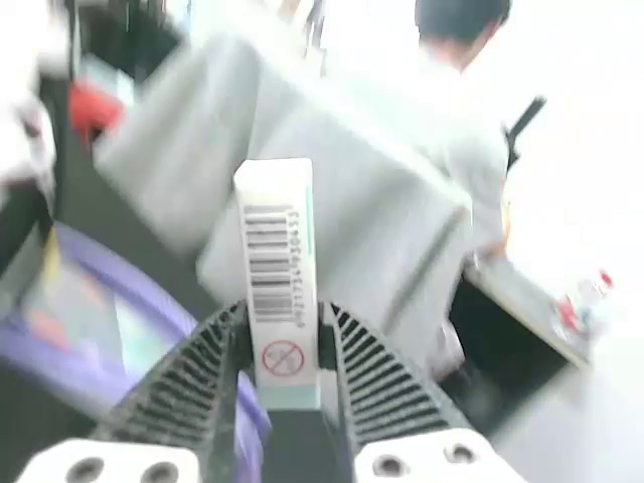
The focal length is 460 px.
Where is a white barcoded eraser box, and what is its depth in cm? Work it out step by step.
Location: (274, 188)
Edges: (245, 276), (314, 273)
Span in pixels = √((314 - 245)² + (276 - 273)²) = 69 px
Physical span ≈ 1.8 cm
Distance = focal length · physical span / span in pixels = 460 · 1.8 / 69 = 12.0 cm
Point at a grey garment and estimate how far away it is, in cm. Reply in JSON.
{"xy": [231, 101], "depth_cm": 60.4}
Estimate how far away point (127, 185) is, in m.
0.635
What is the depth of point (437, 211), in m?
0.545
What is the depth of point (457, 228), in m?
0.551
